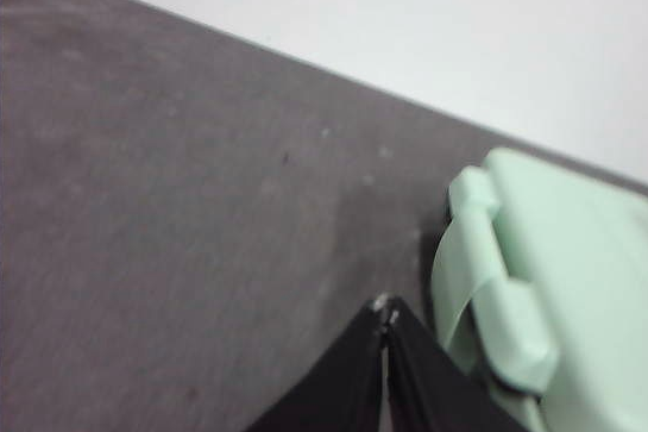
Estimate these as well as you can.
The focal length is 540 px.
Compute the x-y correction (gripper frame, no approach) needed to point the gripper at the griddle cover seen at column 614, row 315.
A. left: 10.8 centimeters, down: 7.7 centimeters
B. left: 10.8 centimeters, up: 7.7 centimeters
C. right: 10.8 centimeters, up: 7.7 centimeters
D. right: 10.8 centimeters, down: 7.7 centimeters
D
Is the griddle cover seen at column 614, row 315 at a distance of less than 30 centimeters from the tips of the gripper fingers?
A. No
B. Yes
B
